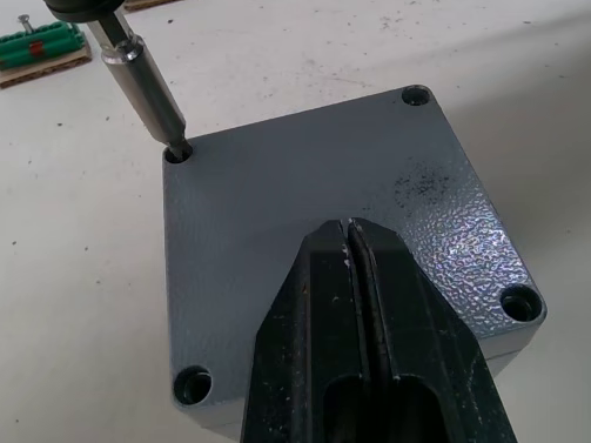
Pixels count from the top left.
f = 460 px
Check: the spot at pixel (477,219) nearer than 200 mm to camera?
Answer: Yes
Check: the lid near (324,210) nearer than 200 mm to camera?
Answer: Yes
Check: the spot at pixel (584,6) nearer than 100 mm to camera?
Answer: No
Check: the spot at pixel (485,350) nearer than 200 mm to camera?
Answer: Yes
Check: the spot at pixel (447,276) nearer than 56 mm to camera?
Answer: No
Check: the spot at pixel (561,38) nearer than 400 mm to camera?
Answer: Yes
